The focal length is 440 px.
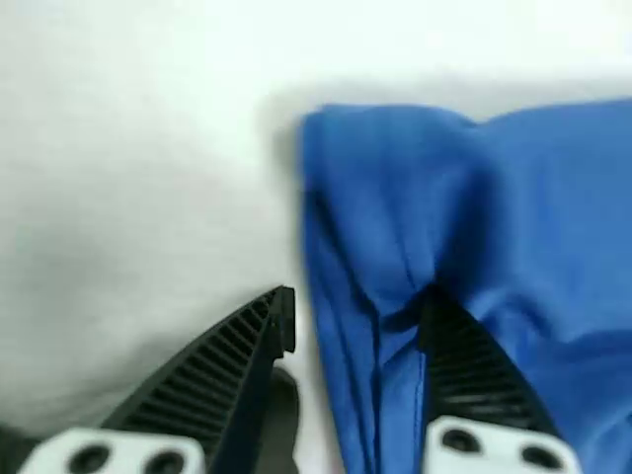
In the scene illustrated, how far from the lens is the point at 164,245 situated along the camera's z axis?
125 mm

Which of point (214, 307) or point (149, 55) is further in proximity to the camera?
point (214, 307)

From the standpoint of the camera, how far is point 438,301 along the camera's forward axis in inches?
4.63

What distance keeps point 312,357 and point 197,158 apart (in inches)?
2.73

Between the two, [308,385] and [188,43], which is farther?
[308,385]

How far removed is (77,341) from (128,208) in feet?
0.159

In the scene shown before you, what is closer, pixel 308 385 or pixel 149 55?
pixel 149 55

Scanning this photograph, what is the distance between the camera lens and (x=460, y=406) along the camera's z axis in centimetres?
8.4

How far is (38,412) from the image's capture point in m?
0.148

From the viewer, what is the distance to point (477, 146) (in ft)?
0.348

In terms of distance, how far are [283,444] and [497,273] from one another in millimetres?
82

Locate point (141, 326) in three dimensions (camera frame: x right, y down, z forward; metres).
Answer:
(-0.053, 0.027, 0.136)

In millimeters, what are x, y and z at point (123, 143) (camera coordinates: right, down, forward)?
(-49, -24, 115)

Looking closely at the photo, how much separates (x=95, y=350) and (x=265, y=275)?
6.0cm

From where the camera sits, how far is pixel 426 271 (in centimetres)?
11.9

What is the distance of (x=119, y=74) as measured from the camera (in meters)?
0.108

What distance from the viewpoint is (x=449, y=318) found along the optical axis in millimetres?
111

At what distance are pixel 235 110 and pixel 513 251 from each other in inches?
3.10

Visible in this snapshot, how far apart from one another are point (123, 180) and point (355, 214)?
6.2cm

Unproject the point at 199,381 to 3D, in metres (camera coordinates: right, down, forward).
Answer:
(-0.024, 0.029, 0.092)

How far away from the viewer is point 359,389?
135 mm
